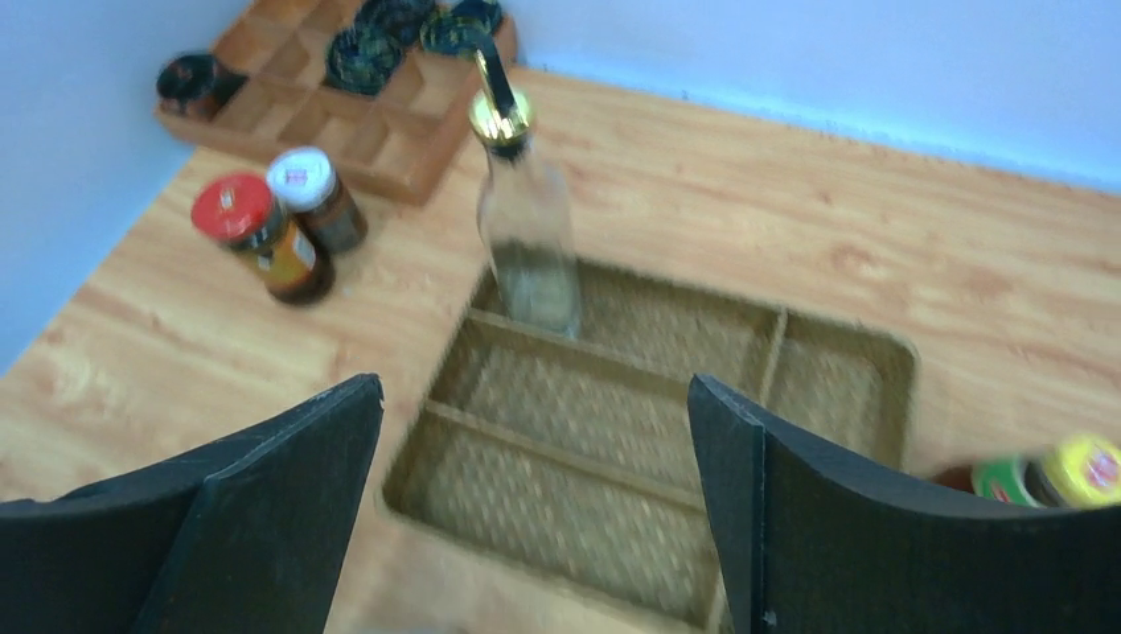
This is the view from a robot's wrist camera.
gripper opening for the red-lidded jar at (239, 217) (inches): 2.1
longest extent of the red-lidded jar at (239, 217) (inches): 5.5
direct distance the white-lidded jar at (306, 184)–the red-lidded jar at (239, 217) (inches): 3.1
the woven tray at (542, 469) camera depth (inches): 18.5
